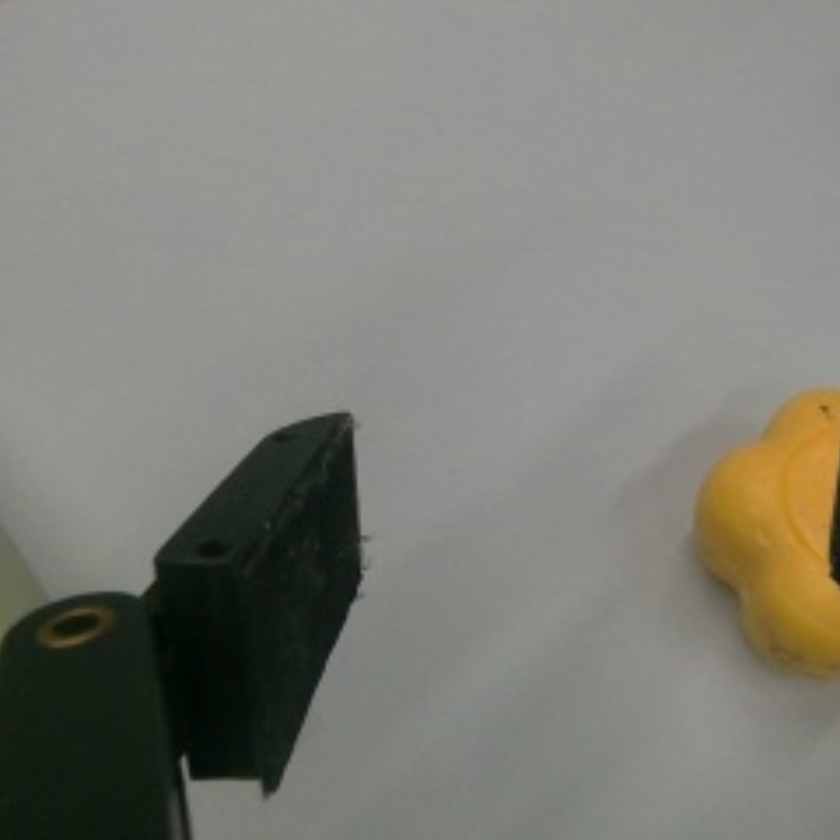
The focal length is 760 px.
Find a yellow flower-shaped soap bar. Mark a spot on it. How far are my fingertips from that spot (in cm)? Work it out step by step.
Where the fingertips would meet: pixel (583, 470), depth ≈ 11.4 cm
Yellow flower-shaped soap bar: pixel (768, 498), depth ≈ 16.0 cm
Forward = object depth - fingertip depth = 16.0 - 11.4 = 4.6 cm
Right of the fingertips ≈ 4.3 cm
Down from the fingertips ≈ 0.9 cm
Total distance = sqrt(forward^2 + right^2 + down^2) = sqrt(4.6^2 + 4.3^2 + 0.9^2) = 6.4 cm
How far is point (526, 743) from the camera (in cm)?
16.5
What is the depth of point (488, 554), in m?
0.189
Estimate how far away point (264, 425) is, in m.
0.210
